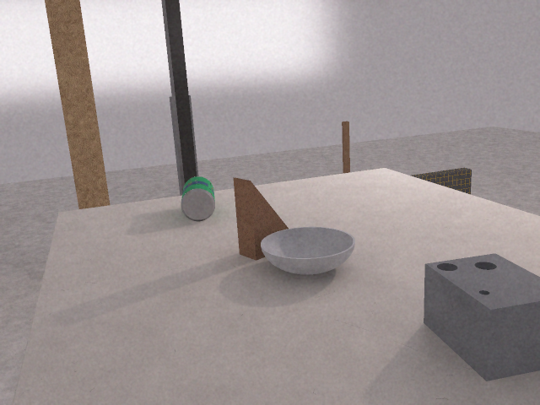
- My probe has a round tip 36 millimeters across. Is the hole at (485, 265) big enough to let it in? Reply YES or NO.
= NO
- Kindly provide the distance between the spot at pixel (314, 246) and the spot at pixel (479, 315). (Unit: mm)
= 350
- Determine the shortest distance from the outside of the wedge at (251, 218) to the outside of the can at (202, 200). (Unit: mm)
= 184
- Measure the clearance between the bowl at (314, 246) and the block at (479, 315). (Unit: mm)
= 147
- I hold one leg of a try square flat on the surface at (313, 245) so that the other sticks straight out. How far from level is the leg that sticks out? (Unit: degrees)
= 50
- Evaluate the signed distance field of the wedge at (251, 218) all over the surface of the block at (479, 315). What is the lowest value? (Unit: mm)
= 289
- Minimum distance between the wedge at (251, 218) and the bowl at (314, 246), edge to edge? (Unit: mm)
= 10
